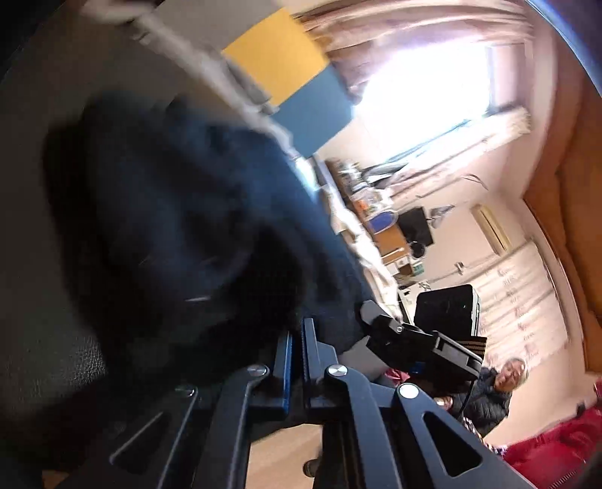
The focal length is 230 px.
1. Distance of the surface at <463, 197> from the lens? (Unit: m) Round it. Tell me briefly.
About 2.3 m from the camera.
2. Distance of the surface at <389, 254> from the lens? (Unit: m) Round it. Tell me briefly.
About 2.4 m from the camera.
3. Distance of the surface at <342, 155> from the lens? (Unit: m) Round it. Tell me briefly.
About 1.6 m from the camera.
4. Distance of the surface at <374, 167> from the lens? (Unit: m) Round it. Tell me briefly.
About 1.7 m from the camera.
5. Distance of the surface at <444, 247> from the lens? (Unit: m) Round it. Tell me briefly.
About 2.9 m from the camera.
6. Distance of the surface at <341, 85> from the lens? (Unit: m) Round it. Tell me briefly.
About 0.9 m from the camera.
